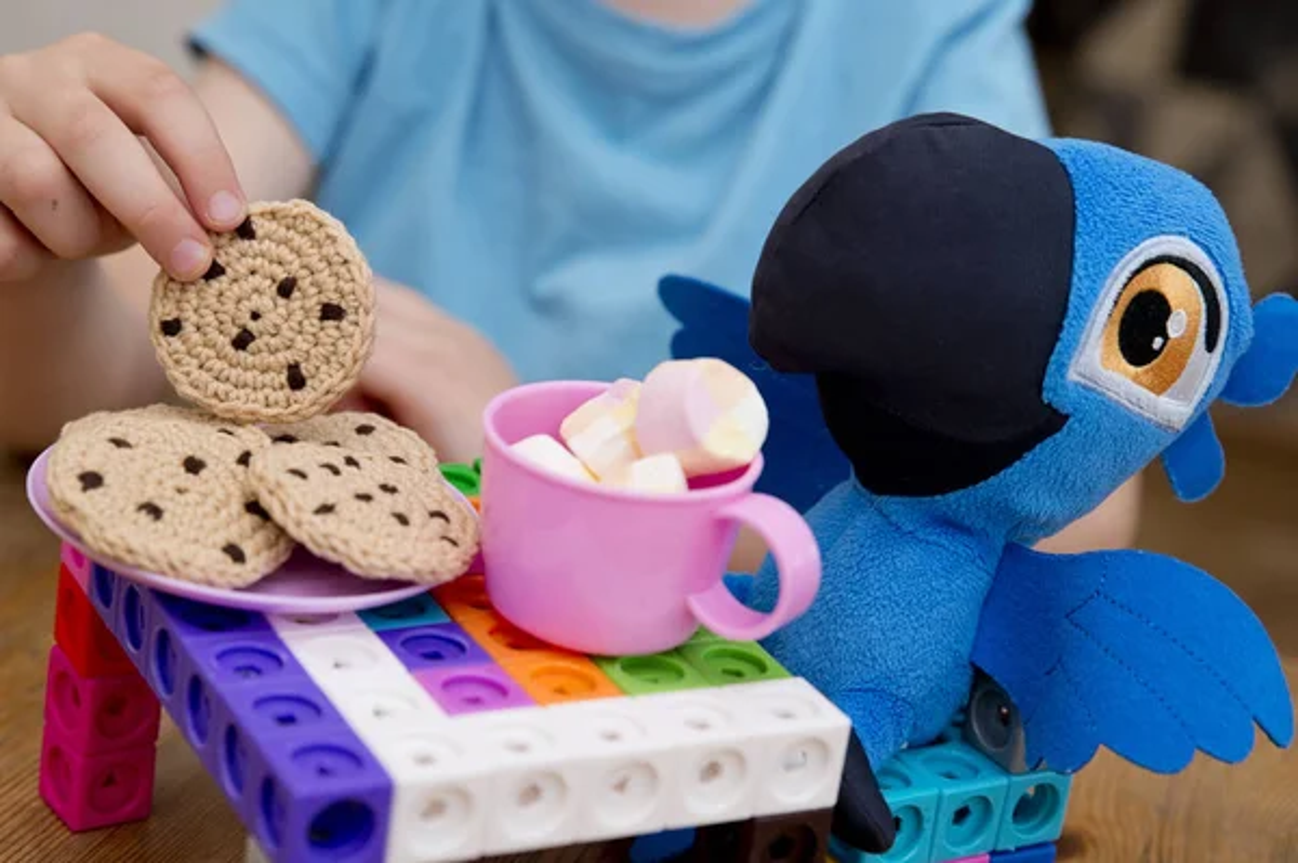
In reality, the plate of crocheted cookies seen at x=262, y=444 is 101 mm wide.
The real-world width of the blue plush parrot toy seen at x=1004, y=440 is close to 170 mm.
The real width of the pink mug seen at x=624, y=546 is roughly 83 mm.
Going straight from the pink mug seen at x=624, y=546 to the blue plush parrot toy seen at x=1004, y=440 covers 112 mm.
